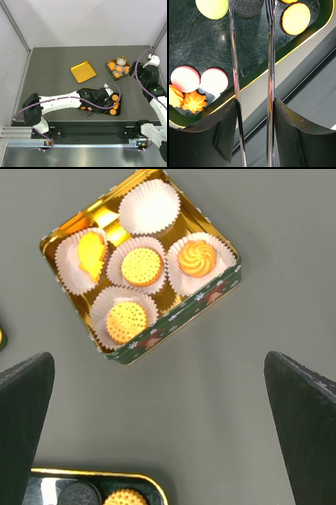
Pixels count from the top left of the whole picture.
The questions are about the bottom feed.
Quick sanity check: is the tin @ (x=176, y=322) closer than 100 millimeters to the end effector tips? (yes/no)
No.
